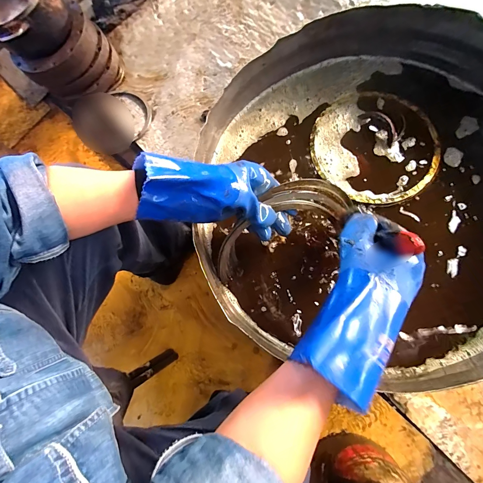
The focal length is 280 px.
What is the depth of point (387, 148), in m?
0.50
